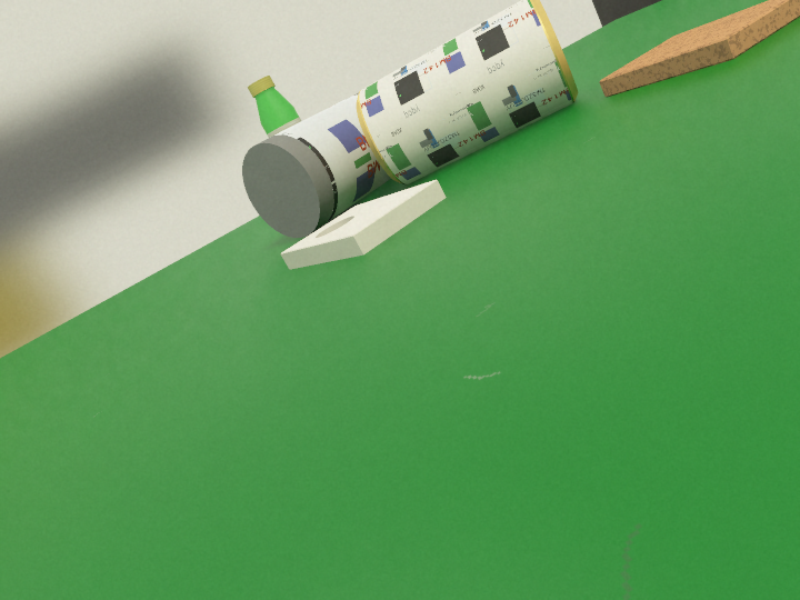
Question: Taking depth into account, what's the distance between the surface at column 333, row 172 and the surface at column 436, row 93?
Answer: About 8.9 centimeters

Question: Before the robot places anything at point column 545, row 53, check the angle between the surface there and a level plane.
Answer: About 87°

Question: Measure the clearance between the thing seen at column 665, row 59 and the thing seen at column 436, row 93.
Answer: About 2.2 centimeters

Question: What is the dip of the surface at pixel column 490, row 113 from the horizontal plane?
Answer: About 64°

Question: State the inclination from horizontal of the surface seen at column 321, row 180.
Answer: About 81°

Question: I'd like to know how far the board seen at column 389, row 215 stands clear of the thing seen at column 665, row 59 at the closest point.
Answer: About 11.1 centimeters

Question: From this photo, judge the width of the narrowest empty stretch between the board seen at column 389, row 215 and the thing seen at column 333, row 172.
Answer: About 4.9 centimeters

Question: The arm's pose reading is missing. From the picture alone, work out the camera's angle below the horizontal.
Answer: About 15°

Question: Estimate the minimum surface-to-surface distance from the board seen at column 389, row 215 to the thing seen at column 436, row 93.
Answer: About 3.8 centimeters

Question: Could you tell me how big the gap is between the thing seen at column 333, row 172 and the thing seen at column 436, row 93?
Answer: About 1.3 centimeters

